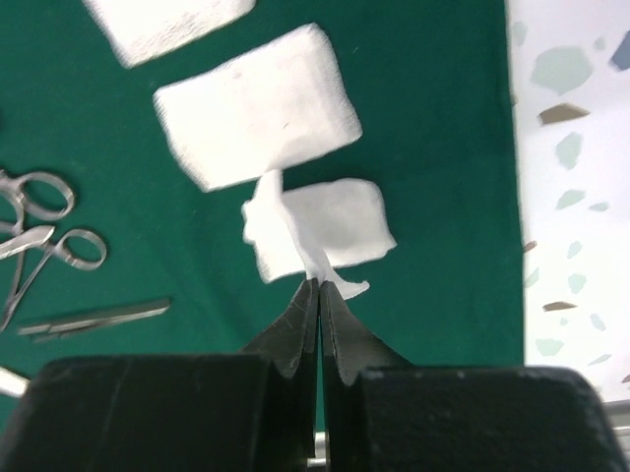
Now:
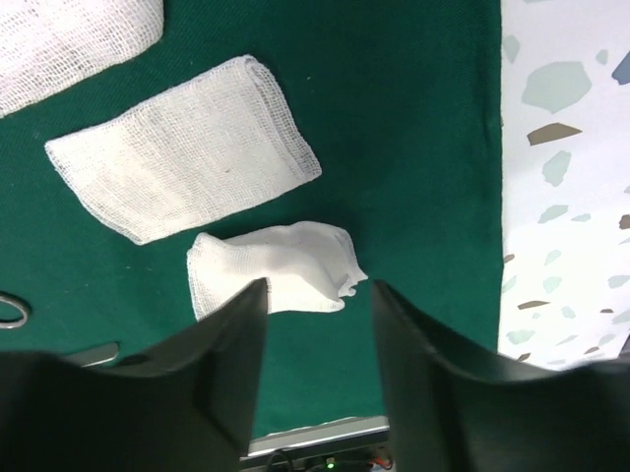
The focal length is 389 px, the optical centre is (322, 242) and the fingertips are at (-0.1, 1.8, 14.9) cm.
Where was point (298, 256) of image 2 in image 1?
[337, 215]
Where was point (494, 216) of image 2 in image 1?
[511, 194]
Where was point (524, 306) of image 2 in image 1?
[549, 307]
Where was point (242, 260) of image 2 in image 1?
[291, 216]
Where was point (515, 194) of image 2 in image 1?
[532, 175]
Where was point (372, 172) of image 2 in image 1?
[404, 137]
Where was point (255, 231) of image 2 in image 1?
[302, 187]
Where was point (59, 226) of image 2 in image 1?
[148, 168]
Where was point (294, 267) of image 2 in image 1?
[334, 227]
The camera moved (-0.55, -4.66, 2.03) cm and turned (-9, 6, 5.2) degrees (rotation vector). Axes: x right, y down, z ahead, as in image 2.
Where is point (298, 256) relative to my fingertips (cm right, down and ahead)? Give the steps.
Same point in image 1: (337, 215)
Lens distortion: small
Without the rotation = (337, 215) rotated by (9, -6, -5.2) degrees = (291, 153)
Shift in y = 153 − 256 = -103 px
Pixels from centre = 153 − 242 = -89 px
Depth = (focal length × move down − pixels from centre × move ahead) ÷ shift = (389 × (-4.66) − (-89) × 2.03) ÷ (-103) = (-1812.74 − (-180.67)) ÷ (-103) = -1632.07 ÷ (-103) = 15.8 cm
Right of the camera = (x − centre x) × depth ÷ focal length = (298 − 322) × 15.8 ÷ 389 = -1.0 cm
Down from the camera = (y − centre y) × depth ÷ focal length = (256 − 242) × 15.8 ÷ 389 = 0.6 cm
From the fingertips = (right, down, depth) − fingertips = (-1.0, 0.6, 15.8) − (-0.1, 1.8, 14.9) = (-0.9, -1.2, 0.9) cm
Between the fingers? maybe
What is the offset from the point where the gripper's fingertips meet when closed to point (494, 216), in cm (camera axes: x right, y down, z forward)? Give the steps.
Same point in image 1: (511, 194)
Lens distortion: small
Without the rotation = (511, 194) rotated by (9, -6, -5.2) degrees = (461, 119)
Shift in y = 119 − 216 = -97 px
Pixels from centre = 119 − 242 = -123 px
Depth = (focal length × move down − pixels from centre × move ahead) ÷ shift = (389 × (-4.66) − (-123) × 2.03) ÷ (-97) = (-1812.74 − (-249.69)) ÷ (-97) = -1563.05 ÷ (-97) = 16.1 cm
Right of the camera = (x − centre x) × depth ÷ focal length = (494 − 322) × 16.1 ÷ 389 = 7.1 cm
Down from the camera = (y − centre y) × depth ÷ focal length = (216 − 242) × 16.1 ÷ 389 = -1.1 cm
From the fingertips = (right, down, depth) − fingertips = (7.1, -1.1, 16.1) − (-0.1, 1.8, 14.9) = (7.2, -2.9, 1.2) cm
Between the fingers? no
